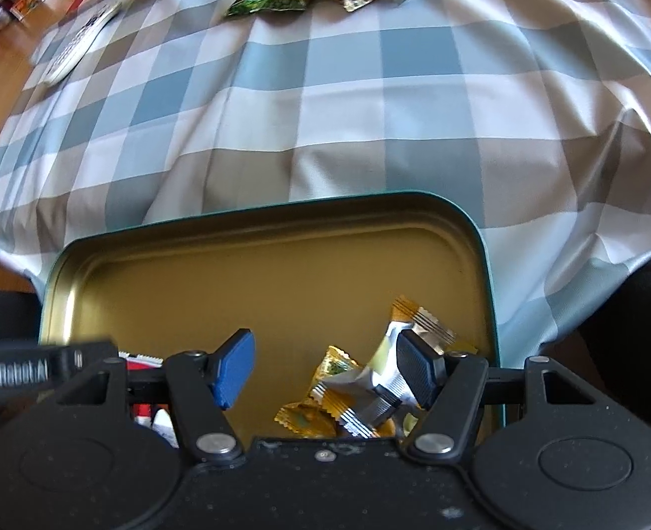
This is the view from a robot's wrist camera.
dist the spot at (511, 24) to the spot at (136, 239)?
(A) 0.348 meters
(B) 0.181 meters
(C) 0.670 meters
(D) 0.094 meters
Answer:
(A) 0.348 meters
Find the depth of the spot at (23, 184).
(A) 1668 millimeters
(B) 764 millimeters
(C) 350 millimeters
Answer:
(C) 350 millimeters
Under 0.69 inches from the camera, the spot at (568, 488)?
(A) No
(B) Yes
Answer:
(A) No
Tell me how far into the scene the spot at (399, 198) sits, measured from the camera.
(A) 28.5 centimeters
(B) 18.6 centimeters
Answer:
(B) 18.6 centimeters
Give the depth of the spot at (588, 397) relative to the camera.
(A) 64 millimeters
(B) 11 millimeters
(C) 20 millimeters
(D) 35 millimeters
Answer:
(A) 64 millimeters
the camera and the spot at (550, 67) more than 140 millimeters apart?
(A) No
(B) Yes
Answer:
(B) Yes
